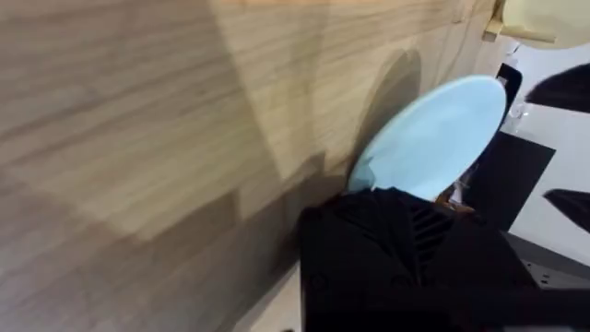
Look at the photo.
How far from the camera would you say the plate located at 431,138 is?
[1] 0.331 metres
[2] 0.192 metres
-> 2
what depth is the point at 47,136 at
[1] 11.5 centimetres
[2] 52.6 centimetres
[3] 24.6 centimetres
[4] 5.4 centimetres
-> 4
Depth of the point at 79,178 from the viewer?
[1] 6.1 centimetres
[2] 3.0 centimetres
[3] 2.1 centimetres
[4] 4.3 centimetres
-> 1
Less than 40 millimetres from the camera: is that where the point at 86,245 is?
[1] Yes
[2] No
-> 2
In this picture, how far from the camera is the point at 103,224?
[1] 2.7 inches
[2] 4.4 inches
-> 1
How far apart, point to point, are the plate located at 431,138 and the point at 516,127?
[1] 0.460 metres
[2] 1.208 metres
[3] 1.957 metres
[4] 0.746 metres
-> 3
